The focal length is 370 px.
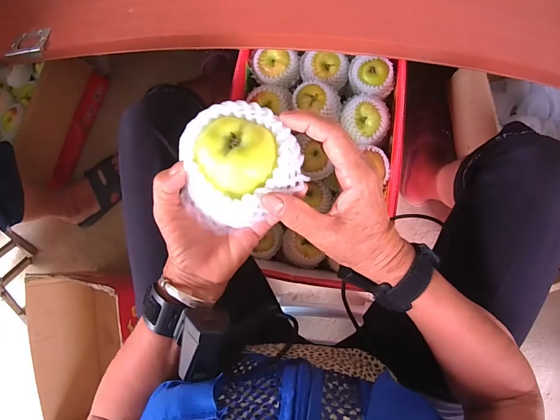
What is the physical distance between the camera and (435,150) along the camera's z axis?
66.0cm

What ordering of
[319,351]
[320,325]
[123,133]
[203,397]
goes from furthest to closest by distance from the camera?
[320,325] > [123,133] > [319,351] > [203,397]

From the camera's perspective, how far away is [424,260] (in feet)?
0.900

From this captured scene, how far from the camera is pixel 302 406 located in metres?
0.224

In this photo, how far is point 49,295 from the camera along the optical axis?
0.649m

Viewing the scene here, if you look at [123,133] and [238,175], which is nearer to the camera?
[238,175]

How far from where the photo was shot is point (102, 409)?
29.0cm

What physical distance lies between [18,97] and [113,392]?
73.8 centimetres

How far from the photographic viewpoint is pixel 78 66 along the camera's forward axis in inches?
27.93

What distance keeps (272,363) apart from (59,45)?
0.530 metres

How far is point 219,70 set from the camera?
28.95 inches

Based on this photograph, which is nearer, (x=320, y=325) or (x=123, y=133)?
(x=123, y=133)

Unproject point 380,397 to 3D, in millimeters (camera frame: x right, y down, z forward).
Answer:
(76, 143, 245)

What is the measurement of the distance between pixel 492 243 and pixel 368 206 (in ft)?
0.473

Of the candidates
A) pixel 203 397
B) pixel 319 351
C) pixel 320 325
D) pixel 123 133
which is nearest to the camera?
pixel 203 397

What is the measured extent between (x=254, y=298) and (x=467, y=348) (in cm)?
26.3

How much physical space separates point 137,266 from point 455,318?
1.140 ft

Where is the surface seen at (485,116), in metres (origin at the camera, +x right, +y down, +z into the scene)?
(0.324, -0.141, 0.498)

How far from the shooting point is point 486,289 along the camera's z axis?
0.983 feet

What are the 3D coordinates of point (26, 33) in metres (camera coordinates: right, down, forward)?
(-0.426, -0.289, 0.451)

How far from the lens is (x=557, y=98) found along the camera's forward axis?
549 millimetres

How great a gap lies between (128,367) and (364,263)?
0.746 feet
